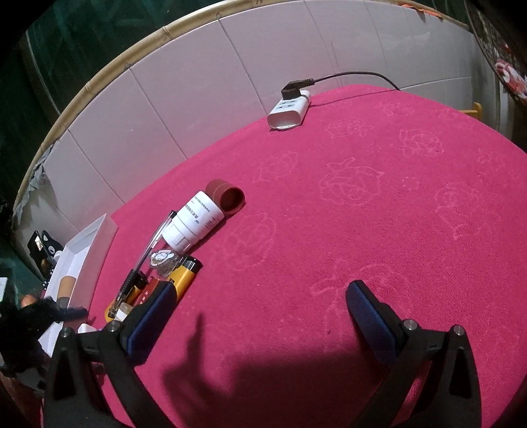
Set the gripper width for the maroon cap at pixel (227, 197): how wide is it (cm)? 2.6
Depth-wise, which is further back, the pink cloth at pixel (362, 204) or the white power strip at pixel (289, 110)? white power strip
